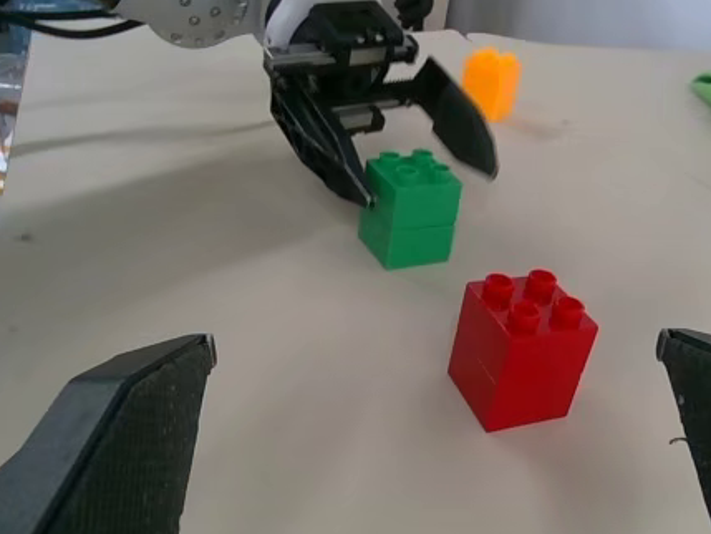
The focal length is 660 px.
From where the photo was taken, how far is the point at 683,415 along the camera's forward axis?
0.094 metres

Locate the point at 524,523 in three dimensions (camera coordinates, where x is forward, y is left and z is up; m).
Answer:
(0.172, -0.046, -0.070)

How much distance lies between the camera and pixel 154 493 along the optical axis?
0.257 feet

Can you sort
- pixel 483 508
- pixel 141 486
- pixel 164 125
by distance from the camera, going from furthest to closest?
1. pixel 164 125
2. pixel 483 508
3. pixel 141 486

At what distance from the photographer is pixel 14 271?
0.263 meters

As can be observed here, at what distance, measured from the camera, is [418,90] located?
13.65 inches

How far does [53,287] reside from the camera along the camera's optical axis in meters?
0.256

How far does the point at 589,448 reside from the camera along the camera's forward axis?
0.648ft

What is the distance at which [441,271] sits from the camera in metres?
0.288

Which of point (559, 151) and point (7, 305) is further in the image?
point (559, 151)

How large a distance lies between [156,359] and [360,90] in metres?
0.272

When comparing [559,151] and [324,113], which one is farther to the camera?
[559,151]

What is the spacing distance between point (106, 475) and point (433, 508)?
0.126 metres

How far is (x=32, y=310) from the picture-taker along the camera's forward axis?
24.3 centimetres

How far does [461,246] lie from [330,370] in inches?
4.40

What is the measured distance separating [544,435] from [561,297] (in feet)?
0.146

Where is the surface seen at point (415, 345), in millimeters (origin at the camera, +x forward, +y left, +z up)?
(239, -22, -29)

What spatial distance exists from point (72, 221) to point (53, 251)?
0.081 ft

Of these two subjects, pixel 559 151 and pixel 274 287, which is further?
pixel 559 151

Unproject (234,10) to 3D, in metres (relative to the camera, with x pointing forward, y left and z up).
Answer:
(0.336, 0.059, 0.127)

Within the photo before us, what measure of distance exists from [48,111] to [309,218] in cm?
19.5

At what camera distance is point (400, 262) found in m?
0.285

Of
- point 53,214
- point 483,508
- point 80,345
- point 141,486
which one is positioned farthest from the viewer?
point 53,214
